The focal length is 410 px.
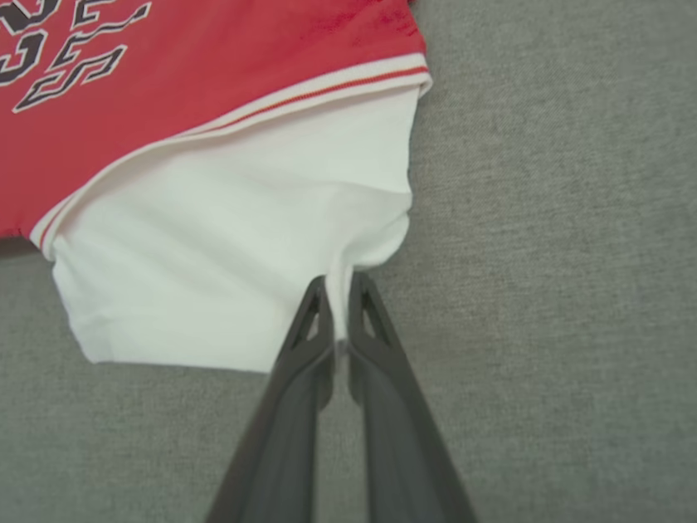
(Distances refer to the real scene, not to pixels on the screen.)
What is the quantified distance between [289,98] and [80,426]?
0.514 feet

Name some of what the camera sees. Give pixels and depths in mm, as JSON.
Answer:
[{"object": "white sleeve", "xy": [226, 271], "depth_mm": 152}]

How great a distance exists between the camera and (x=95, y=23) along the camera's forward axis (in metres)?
0.210

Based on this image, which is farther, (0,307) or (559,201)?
(0,307)

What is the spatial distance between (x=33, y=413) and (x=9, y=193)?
10.2 centimetres

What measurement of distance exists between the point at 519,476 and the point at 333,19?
18.6 cm

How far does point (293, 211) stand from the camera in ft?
0.492

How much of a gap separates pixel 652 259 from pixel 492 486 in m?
0.088

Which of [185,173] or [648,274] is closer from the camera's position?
[648,274]

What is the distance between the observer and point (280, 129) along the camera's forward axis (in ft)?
0.533

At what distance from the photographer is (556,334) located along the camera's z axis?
136mm

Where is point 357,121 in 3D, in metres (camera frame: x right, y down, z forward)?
(0.003, -0.054, 0.158)

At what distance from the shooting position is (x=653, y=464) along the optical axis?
124mm

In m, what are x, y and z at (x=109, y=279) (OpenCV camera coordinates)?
(-0.097, 0.007, 0.161)

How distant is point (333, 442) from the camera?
14.0cm

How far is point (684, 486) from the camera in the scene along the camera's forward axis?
0.397 ft

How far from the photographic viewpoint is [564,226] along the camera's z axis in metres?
0.143
